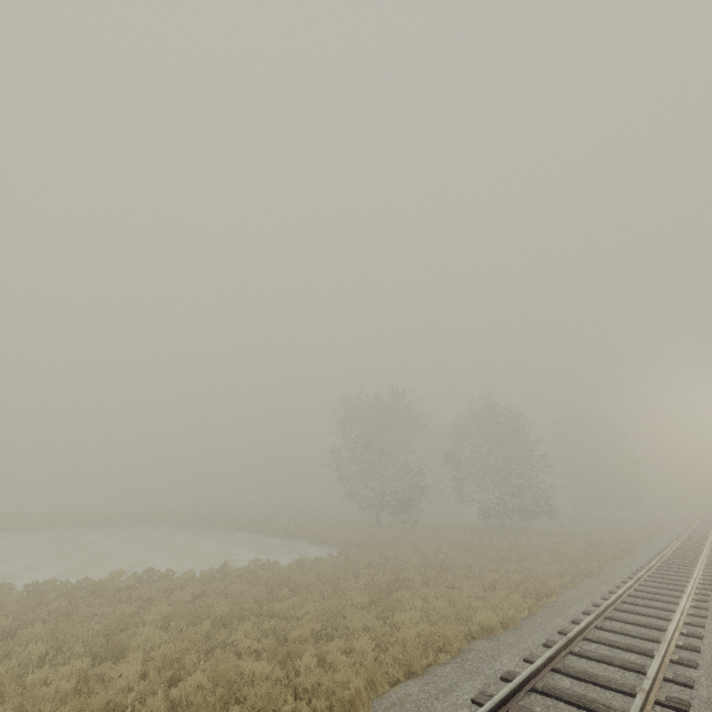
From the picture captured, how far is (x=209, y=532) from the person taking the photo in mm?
32562

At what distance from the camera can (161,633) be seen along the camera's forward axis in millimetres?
9188

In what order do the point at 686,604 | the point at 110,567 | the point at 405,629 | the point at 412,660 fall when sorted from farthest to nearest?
the point at 110,567 → the point at 686,604 → the point at 405,629 → the point at 412,660

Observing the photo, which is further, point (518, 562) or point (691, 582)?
point (518, 562)

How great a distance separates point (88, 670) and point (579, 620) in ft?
38.6

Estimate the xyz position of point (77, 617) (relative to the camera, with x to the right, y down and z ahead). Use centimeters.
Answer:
(-725, 682, 927)

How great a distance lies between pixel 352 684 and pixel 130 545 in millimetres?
26704

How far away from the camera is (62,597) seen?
11.4 metres

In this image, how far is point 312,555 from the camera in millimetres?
22359

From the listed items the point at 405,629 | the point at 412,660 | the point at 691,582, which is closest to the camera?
the point at 412,660

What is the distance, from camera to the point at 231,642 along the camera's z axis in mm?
9062

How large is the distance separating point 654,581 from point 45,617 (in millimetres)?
20949

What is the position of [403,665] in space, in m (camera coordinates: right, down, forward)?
(1.04, 6.82, 7.83)

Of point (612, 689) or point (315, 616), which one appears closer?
point (612, 689)

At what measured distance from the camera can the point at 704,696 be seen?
6.05 m

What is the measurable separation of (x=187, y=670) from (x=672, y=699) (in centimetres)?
888

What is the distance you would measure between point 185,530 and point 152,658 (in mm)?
30428

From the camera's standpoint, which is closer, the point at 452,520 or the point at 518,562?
the point at 518,562

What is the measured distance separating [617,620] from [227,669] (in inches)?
389
